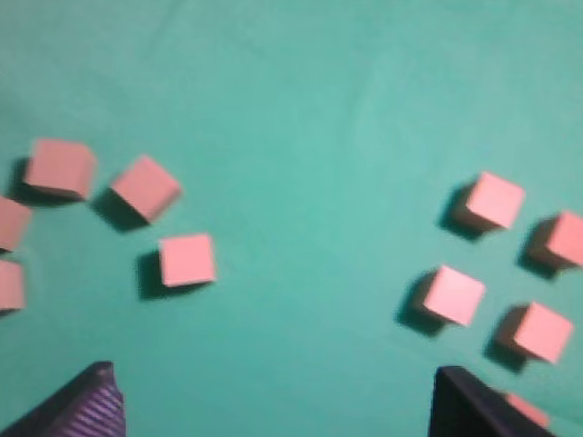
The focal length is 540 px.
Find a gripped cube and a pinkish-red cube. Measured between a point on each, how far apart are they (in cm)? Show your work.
Gripped cube: pixel (147, 187), depth ≈ 34.7 cm
Pinkish-red cube: pixel (186, 256), depth ≈ 34.0 cm
Offset in the image plane ≈ 5.1 cm
Depth offset = 34.7 − 34.0 = 0.7 cm
Distance = √(offset in the image plane² + depth offset²) = √(5.1² + 0.7²) = 5.1 cm
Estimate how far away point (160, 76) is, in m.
0.388
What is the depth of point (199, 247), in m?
0.343
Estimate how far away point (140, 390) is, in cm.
35.3
